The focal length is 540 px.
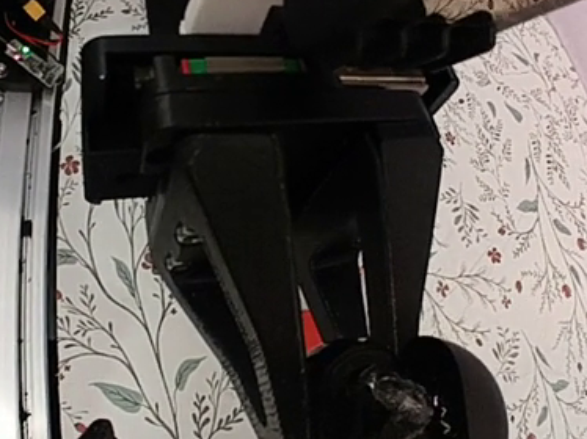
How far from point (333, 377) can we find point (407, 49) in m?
0.07

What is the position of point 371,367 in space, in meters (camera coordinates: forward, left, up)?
(0.110, -0.017, -0.031)

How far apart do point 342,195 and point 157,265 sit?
5.8cm

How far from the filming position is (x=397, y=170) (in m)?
0.12

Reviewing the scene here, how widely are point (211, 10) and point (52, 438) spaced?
0.907 ft

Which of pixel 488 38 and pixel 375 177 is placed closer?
pixel 488 38

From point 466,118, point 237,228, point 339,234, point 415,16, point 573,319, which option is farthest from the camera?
point 466,118

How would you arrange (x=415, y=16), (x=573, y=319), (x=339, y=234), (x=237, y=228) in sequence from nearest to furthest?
(x=415, y=16)
(x=237, y=228)
(x=339, y=234)
(x=573, y=319)

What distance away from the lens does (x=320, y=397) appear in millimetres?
109

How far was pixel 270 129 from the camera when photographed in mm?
112

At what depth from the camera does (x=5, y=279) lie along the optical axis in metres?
0.30

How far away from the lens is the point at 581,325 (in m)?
0.50

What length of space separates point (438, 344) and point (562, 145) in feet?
1.99

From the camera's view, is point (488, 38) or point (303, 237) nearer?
point (488, 38)

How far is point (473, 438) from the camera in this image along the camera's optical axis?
0.323 ft

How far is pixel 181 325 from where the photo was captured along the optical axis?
34.3 cm

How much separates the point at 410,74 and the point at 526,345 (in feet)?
1.30

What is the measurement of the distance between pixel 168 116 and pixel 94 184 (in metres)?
0.04

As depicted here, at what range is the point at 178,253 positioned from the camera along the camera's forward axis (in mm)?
132

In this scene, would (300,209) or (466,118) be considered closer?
(300,209)

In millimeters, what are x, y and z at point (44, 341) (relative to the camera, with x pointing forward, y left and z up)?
(302, 152, -78)

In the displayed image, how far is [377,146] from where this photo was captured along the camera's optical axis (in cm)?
12.0

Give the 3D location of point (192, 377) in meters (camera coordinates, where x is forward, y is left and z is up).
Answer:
(0.332, 0.063, -0.102)
